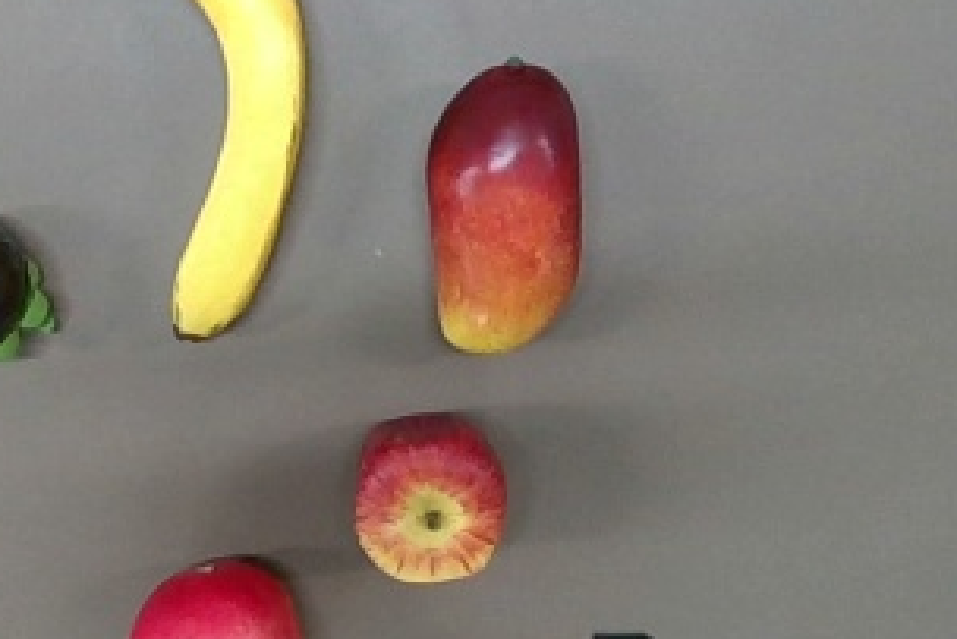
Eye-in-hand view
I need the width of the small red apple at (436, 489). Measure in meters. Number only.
0.061
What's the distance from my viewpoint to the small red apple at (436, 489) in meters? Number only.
0.494
